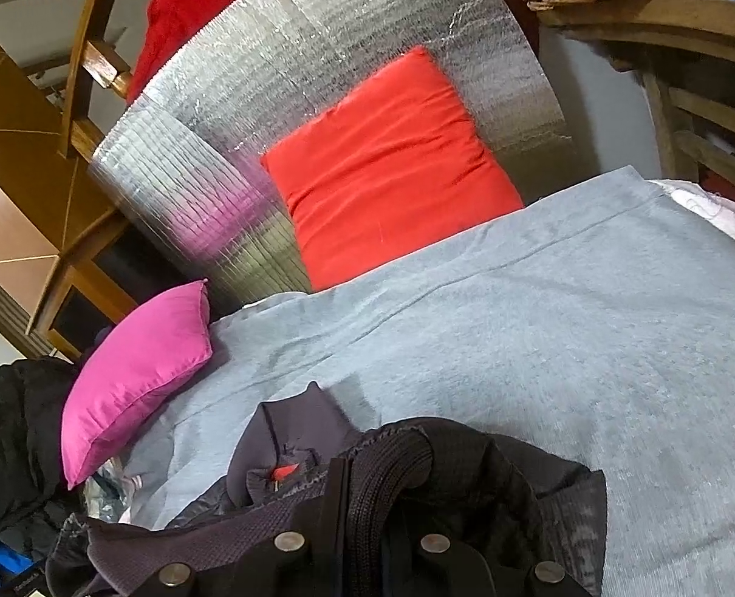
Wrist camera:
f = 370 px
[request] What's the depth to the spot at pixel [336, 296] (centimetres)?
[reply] around 56.7 cm
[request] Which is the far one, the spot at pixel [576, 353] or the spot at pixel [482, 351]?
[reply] the spot at pixel [482, 351]
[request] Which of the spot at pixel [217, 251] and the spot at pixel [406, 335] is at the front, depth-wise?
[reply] the spot at pixel [406, 335]
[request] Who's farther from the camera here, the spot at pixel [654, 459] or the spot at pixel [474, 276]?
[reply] the spot at pixel [474, 276]
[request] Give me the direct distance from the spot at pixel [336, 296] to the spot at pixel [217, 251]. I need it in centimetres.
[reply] around 52.8 cm
